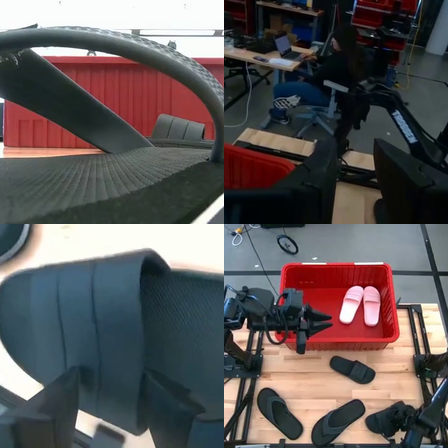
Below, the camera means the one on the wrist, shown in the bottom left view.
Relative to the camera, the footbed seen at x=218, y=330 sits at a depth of 11.7 cm.
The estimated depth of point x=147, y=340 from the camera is 12.4 cm.
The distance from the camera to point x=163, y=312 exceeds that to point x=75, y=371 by 2.5 cm.
